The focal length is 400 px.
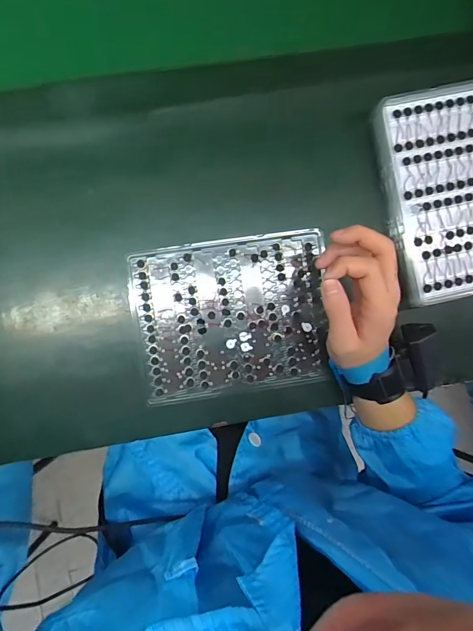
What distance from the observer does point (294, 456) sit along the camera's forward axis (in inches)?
21.64

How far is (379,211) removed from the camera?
18.00 inches

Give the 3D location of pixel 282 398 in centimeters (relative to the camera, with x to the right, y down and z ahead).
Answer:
(5.2, 9.5, 45.6)

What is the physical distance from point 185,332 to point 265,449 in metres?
0.218

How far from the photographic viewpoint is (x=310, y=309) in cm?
45.2

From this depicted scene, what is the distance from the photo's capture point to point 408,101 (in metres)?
0.410

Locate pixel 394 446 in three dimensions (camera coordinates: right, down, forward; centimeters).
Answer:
(16.3, 13.5, 41.4)

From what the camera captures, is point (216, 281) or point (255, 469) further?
point (255, 469)

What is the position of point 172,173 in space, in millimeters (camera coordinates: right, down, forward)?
(-74, -163, 459)

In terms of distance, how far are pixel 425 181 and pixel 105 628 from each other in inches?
18.73

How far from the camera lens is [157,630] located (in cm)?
20.4

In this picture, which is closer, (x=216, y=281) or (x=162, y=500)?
(x=216, y=281)

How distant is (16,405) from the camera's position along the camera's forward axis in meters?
0.470

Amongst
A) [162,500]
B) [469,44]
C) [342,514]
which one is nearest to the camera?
[342,514]

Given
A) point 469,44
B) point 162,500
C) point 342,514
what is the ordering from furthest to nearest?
point 162,500, point 469,44, point 342,514

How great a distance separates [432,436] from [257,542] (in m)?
0.224

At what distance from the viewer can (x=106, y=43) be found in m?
0.478

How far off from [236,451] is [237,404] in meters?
0.116

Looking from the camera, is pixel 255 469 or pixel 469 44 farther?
pixel 255 469

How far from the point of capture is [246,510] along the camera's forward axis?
1.172 feet

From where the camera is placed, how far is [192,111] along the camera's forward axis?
16.98 inches

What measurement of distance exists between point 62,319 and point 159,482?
247mm

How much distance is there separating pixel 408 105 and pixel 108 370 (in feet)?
1.402
